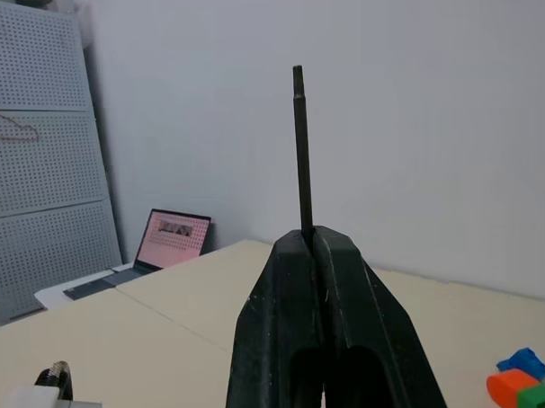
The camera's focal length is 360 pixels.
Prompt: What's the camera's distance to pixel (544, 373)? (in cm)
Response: 36.5cm

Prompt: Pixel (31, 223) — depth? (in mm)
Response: 1190mm

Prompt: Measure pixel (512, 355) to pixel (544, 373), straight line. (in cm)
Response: 4.7cm

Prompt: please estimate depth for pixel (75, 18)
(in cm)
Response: 125.0cm

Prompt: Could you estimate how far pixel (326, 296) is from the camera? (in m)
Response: 0.071m

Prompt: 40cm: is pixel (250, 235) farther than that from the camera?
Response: Yep

